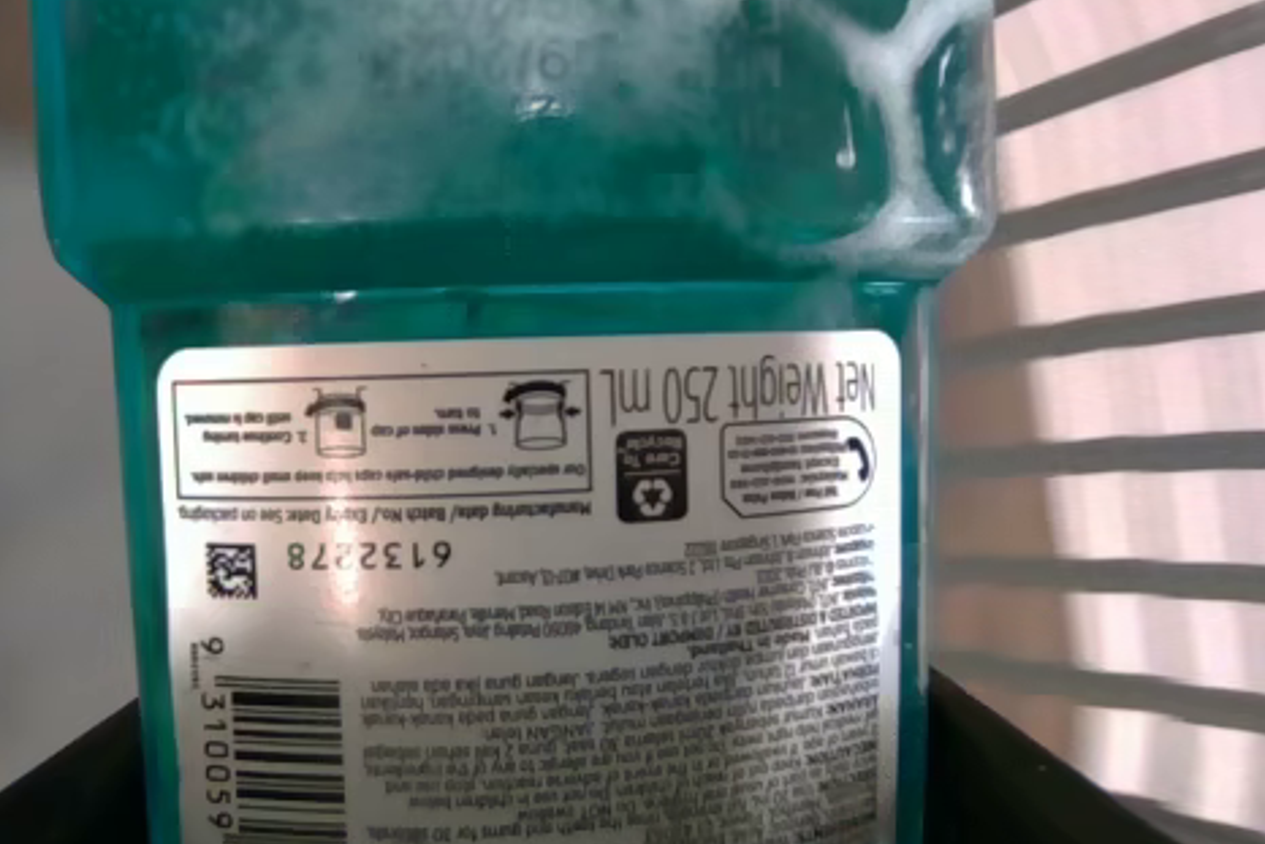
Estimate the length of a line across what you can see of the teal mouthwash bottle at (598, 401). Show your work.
True size ~ 6.5 cm
Opposite edges: (120, 401), (927, 401)
Size in the image = 927 - 120 = 807 px
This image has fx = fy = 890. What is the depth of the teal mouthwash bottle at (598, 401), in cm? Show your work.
Distance = focal length * true size / size in the image = 890 * 6.5 / 807 = 7.2 cm
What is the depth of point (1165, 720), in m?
0.252
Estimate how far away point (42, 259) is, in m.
0.258
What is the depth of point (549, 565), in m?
0.067
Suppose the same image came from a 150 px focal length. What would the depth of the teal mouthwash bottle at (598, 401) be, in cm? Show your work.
Distance = focal length * true size / size in the image = 150 * 6.5 / 807 = 1.2 cm
